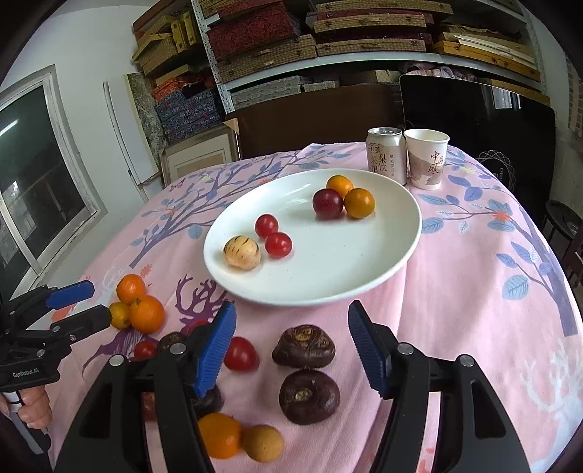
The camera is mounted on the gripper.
Q1. Is the width of the striped pepino melon shorter than 22 mm? Return a boolean.
A1. False

Q2. is the cherry tomato seen at (x=278, y=245) left or right of the white plate seen at (x=408, y=240) in this picture?
A2. Left

Q3. In the camera view, which way is the striped pepino melon from the white plate seen at (x=408, y=240): left or right?
A3. Left

